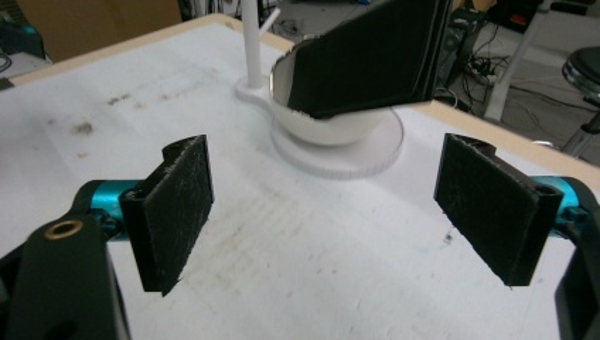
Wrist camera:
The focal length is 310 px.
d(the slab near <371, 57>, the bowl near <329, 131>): 87 mm.
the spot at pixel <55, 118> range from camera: 412 mm.
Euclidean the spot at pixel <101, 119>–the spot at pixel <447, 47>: 1607 mm.
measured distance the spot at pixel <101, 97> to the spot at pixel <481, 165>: 509 mm.
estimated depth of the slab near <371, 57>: 248 mm.
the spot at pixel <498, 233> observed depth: 83 mm.
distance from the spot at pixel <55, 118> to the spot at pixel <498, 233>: 512 mm.
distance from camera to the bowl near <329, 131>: 311 mm.
